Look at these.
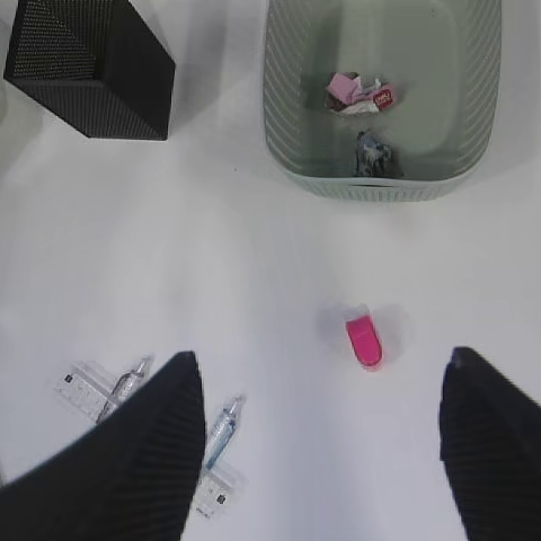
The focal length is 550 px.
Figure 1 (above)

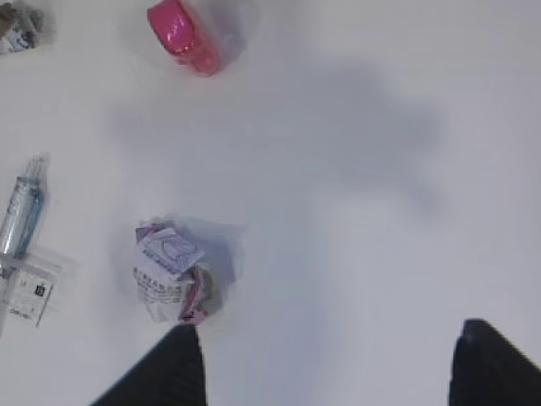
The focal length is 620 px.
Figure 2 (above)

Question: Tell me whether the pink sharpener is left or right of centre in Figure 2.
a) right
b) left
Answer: b) left

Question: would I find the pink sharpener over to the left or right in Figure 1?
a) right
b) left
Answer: a) right

